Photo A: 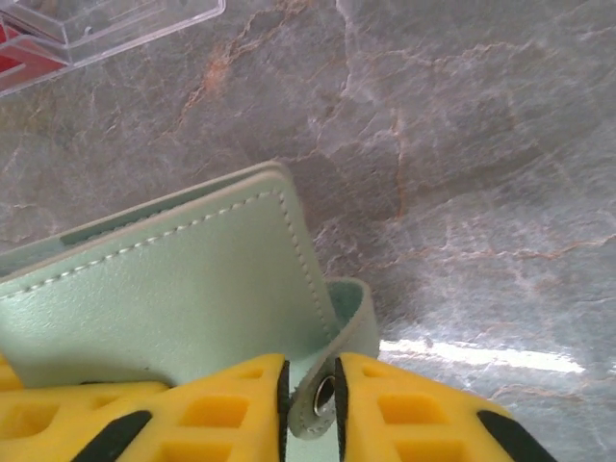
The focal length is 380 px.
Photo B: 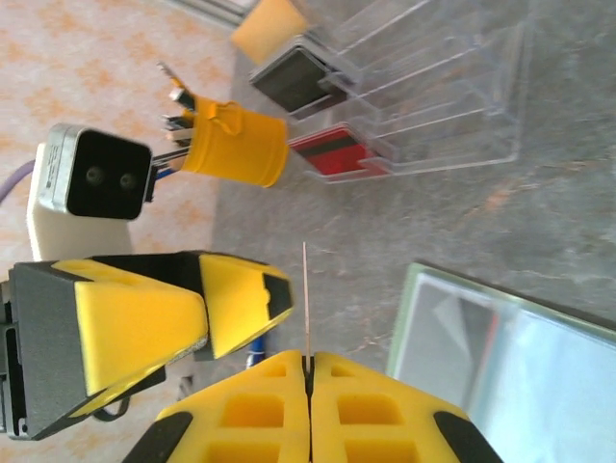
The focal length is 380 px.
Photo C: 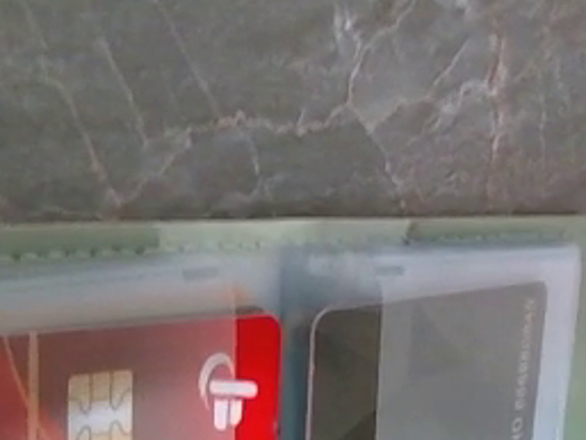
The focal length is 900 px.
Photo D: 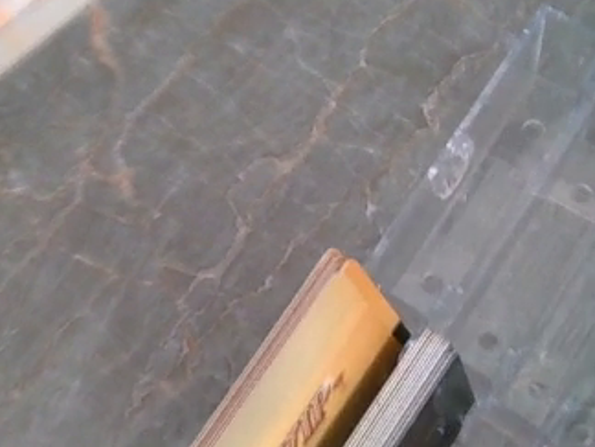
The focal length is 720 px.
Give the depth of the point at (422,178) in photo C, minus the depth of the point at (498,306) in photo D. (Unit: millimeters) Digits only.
-146
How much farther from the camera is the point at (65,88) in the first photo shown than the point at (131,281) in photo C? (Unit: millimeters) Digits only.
89
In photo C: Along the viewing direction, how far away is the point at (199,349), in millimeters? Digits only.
118
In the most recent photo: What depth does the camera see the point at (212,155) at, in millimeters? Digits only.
324
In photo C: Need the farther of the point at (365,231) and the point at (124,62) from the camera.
point at (365,231)
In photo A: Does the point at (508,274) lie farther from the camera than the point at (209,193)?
Yes
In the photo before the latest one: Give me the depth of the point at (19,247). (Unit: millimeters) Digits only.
109
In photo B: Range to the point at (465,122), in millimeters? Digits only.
250
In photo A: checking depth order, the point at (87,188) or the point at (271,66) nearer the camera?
point at (271,66)
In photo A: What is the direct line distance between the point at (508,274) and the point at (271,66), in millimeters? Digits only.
122
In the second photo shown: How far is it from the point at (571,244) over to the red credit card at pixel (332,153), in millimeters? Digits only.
188
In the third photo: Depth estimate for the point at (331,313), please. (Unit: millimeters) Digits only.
126
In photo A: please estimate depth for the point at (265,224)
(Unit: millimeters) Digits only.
84
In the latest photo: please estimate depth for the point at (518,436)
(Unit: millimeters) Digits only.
275
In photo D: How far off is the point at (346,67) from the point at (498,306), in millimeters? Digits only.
125
